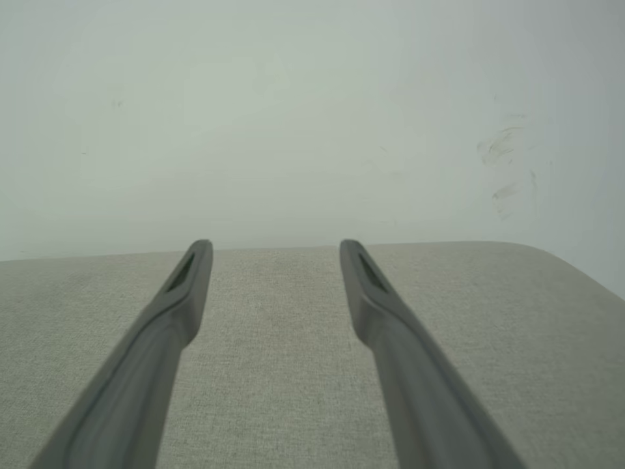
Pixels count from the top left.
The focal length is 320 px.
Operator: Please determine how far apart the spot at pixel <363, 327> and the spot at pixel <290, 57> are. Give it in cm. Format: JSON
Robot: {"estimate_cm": 59.5}
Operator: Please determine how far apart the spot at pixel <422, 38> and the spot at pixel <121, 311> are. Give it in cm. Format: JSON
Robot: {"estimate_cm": 63.6}
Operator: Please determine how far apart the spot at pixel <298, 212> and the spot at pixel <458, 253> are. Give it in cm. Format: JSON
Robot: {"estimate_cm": 32.0}
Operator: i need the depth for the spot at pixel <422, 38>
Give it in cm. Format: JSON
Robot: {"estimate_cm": 56.2}
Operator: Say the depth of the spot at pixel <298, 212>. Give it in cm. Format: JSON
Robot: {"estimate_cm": 68.2}
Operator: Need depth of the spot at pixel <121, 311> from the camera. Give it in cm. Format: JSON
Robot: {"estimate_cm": 35.0}
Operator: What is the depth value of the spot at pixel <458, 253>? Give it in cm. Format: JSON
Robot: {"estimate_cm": 48.4}
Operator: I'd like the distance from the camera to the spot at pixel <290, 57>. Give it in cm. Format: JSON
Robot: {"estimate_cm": 56.7}
